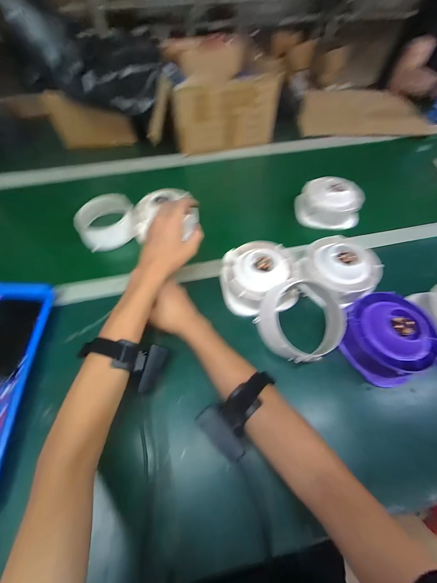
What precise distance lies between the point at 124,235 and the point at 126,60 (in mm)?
603

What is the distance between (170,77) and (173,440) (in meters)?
0.767

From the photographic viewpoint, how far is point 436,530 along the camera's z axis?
2.425ft

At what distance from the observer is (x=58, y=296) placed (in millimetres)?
417

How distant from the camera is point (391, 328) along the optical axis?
327 millimetres

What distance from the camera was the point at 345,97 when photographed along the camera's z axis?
36.88 inches

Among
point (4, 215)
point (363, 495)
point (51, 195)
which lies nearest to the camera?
point (363, 495)

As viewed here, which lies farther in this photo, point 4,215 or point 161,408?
point 4,215

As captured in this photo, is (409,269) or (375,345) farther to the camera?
(409,269)

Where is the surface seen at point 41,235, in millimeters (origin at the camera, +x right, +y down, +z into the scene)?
(-657, -210, 831)

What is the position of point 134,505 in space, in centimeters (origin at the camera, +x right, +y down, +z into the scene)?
(-10.5, 26.9, 28.1)

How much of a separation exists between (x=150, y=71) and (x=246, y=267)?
0.580 m

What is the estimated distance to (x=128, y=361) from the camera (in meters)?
0.296

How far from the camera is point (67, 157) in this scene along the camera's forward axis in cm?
78.3

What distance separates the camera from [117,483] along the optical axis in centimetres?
29.0

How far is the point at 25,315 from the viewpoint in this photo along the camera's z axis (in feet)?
1.360

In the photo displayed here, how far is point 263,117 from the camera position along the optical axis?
66.6cm

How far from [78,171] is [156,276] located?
2.322 feet

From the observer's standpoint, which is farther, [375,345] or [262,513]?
[375,345]

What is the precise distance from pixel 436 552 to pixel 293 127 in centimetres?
216.6

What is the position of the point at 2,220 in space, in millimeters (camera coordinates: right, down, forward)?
(-706, -232, 730)

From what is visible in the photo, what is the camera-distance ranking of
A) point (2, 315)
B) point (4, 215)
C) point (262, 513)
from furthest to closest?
point (4, 215) > point (2, 315) > point (262, 513)

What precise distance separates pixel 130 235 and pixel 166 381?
0.336m
